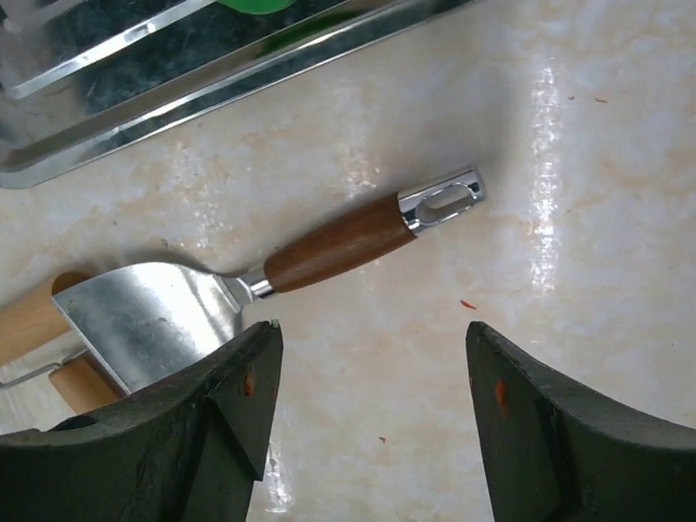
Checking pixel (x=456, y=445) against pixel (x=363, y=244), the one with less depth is pixel (x=363, y=244).
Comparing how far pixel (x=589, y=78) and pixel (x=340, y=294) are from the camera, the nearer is pixel (x=589, y=78).
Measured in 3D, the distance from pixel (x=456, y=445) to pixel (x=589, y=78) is 211 mm.
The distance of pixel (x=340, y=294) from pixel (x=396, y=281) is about 31 mm.
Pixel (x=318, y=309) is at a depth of 261 mm.
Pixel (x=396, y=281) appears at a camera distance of 242 mm.
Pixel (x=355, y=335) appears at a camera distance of 262 mm.
